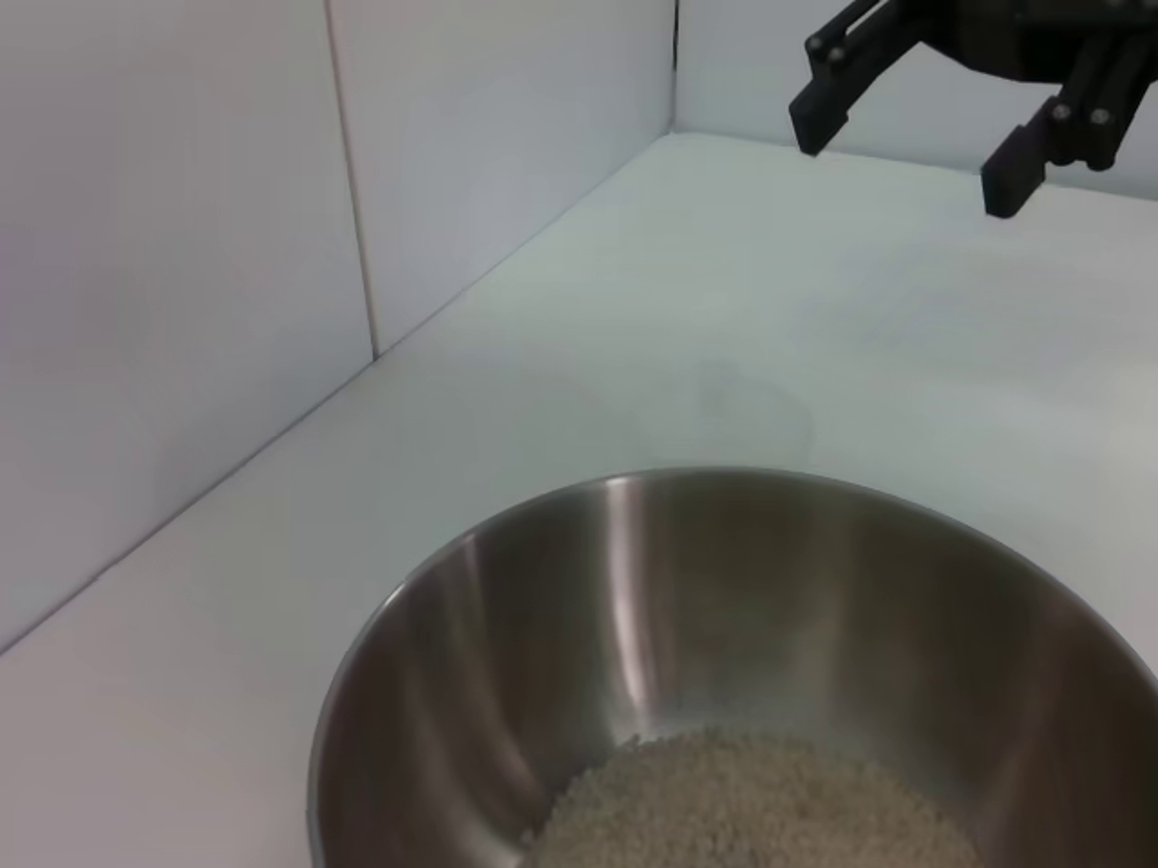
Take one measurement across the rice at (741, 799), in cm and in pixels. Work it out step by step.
Physical size ≈ 11.7 cm
Edge pixels: (560, 799), (925, 799)
Apparent size = 925 - 560 = 365 px
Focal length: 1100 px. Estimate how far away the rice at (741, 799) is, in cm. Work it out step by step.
Distance = focal length × physical size / apparent size = 1100 × 11.7 / 365 = 35.3 cm
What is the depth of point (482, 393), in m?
0.571
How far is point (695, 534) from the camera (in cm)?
37.8
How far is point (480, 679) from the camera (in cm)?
34.7
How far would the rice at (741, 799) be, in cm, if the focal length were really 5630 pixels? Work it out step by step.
Distance = focal length × physical size / apparent size = 5630 × 11.7 / 365 = 180.5 cm
